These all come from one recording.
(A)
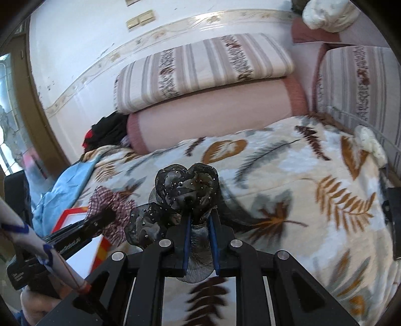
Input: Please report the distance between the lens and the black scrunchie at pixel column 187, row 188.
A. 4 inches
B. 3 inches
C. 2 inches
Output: A. 4 inches
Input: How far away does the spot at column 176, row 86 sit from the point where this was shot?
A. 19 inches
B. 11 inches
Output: A. 19 inches
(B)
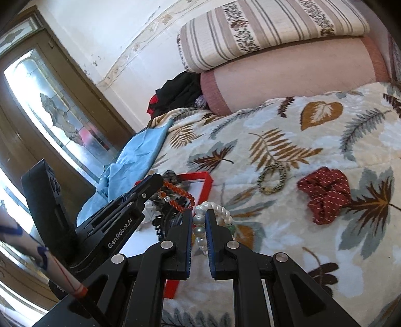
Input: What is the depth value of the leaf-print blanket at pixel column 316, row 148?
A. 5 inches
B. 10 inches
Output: B. 10 inches
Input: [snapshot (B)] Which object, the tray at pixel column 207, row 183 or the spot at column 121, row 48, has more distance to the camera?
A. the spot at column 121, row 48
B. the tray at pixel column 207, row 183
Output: A. the spot at column 121, row 48
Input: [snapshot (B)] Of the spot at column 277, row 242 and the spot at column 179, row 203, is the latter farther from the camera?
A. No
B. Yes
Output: B. Yes
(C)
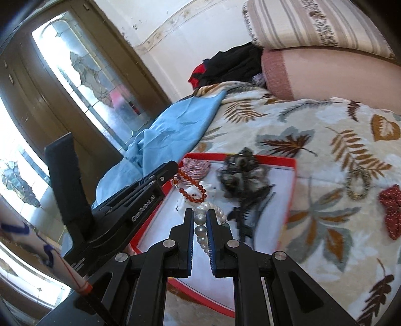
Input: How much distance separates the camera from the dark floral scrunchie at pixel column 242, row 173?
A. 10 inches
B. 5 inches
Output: A. 10 inches
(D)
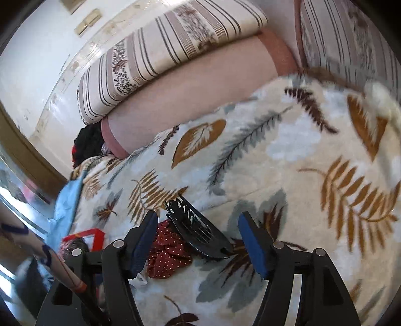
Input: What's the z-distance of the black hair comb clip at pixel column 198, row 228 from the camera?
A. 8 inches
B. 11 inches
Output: A. 8 inches
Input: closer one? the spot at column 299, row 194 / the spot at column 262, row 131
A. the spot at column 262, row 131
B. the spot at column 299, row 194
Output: B. the spot at column 299, row 194
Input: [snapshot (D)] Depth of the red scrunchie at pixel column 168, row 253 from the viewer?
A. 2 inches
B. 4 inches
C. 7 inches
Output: C. 7 inches
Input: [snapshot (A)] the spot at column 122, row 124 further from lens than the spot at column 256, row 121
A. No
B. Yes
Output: B. Yes
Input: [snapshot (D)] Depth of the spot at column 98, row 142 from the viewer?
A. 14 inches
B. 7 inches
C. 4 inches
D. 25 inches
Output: D. 25 inches
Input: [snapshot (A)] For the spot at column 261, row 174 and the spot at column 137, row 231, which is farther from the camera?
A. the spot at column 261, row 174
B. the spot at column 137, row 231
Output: A. the spot at column 261, row 174
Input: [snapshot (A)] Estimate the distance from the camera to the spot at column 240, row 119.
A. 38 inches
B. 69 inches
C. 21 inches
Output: C. 21 inches
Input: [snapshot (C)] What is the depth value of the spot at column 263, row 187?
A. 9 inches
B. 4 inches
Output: A. 9 inches
